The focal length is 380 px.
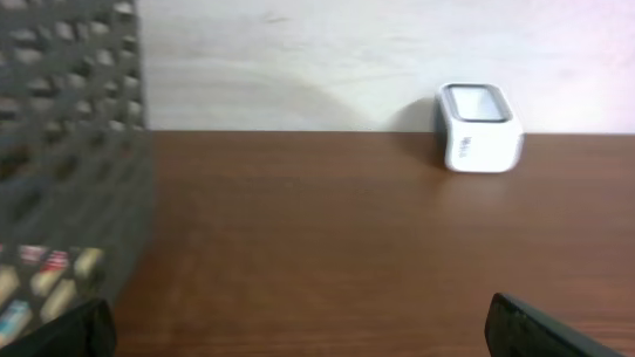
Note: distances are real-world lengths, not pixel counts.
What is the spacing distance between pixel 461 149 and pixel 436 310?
0.26 metres

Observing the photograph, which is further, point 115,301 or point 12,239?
point 115,301

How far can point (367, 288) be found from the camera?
330 millimetres

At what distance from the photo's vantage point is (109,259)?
266 mm

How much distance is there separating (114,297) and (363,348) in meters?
0.19

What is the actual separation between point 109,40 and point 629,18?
0.69m

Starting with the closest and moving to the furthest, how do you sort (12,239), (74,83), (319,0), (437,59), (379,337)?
(12,239), (74,83), (379,337), (319,0), (437,59)

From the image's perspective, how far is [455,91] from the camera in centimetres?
55.0

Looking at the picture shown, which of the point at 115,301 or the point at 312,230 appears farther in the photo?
the point at 312,230

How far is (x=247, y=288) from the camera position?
1.065ft

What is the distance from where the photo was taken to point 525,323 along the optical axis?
82 mm

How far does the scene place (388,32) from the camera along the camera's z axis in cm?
56.4

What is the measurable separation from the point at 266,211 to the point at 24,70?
0.943ft

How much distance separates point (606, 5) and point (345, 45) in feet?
1.23

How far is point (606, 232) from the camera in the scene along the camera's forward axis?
0.41 metres

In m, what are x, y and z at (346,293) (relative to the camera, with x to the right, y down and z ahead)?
(0.024, 0.098, 0.325)

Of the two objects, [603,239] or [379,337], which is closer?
[379,337]

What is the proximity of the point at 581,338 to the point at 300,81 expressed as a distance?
55.9cm

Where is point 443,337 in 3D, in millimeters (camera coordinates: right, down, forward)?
(95, 120, 288)

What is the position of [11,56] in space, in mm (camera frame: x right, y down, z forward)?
(-129, -51, 154)

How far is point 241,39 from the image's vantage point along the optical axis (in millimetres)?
561

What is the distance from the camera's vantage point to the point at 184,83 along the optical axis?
1.937ft

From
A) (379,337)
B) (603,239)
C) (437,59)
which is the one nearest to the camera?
(379,337)
